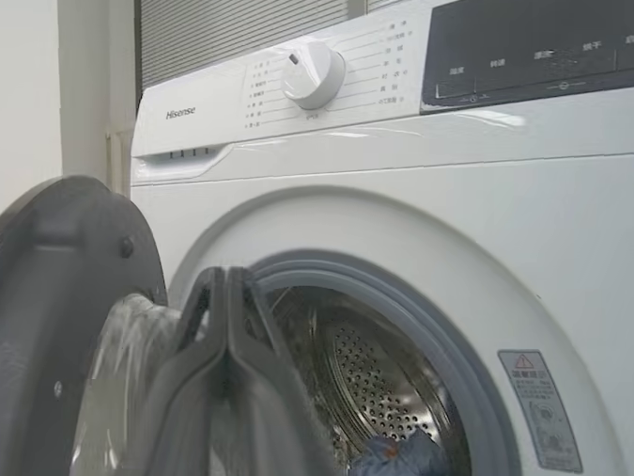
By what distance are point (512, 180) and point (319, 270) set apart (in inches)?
6.48

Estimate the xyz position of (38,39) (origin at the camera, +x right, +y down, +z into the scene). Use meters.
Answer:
(-0.770, -0.553, 1.108)

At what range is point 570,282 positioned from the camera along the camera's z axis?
31.2 cm

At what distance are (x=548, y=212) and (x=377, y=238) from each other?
4.65 inches

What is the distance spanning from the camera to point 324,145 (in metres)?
0.401

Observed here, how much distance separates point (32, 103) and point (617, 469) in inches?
52.44

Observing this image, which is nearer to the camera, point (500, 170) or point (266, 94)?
point (500, 170)

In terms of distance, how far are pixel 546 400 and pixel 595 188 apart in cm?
13.8

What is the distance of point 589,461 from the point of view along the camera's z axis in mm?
328

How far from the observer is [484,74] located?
0.338 m

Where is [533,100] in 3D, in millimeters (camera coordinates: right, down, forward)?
(133, -88, 320)

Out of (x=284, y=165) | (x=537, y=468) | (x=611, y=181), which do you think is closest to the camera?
(x=611, y=181)

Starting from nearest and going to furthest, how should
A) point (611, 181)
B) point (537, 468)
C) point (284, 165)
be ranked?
1. point (611, 181)
2. point (537, 468)
3. point (284, 165)

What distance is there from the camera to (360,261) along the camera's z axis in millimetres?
397

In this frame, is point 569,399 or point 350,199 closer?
point 569,399

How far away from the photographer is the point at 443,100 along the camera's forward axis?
0.351 m

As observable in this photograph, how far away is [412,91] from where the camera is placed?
363mm

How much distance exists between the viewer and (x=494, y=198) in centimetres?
33.2

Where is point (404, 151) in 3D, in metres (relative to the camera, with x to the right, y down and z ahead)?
(0.062, -0.065, 0.364)

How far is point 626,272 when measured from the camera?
11.74 inches

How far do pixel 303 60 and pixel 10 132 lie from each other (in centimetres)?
109.1

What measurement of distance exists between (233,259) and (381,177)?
0.587 feet

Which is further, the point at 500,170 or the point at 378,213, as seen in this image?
the point at 378,213
